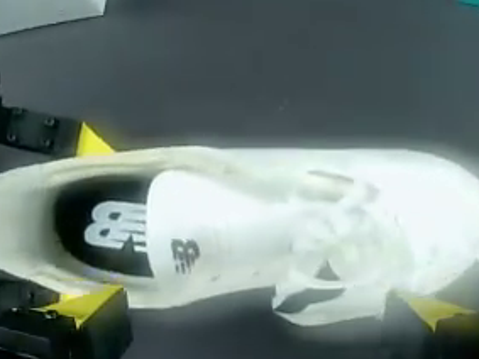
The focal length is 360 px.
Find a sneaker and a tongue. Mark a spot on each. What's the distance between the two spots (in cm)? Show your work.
Sneaker: at (337, 231), depth: about 16.3 cm
Tongue: at (217, 239), depth: about 15.0 cm
Offset across the image: about 5.5 cm
Depth offset = 16.3 - 15.0 = 1.3 cm
Distance = sqrt(offset across the image^2 + depth offset^2) = sqrt(5.5^2 + 1.3^2) = 5.7 cm
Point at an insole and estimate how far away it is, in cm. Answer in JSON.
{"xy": [100, 214], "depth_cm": 19.3}
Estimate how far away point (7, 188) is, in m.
0.131
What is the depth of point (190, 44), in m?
0.260
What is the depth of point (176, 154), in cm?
15.6
